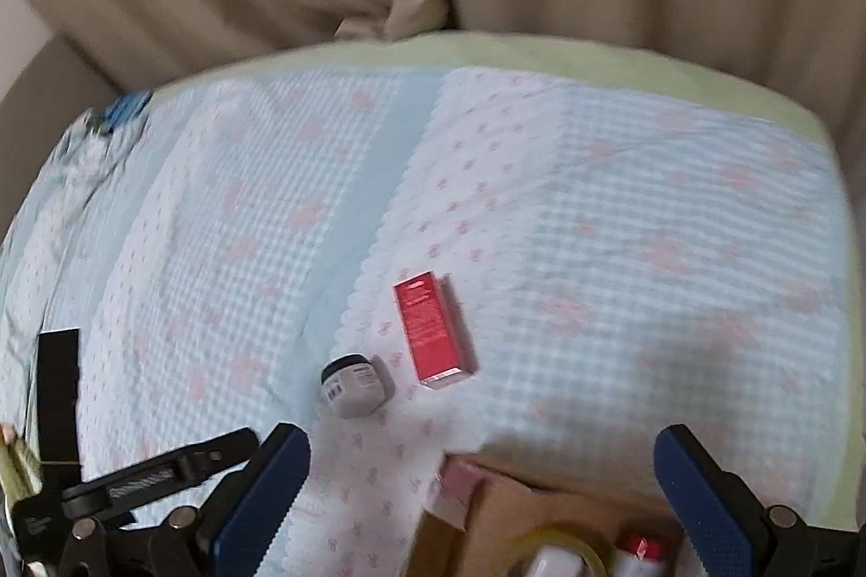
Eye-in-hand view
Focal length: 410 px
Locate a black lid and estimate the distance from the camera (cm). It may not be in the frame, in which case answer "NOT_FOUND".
(343,363), 35.1cm
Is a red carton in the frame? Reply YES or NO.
YES
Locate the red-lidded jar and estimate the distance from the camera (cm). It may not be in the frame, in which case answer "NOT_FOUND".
(639,554), 25.5cm
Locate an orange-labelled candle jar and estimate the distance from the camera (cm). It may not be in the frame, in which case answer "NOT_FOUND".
NOT_FOUND
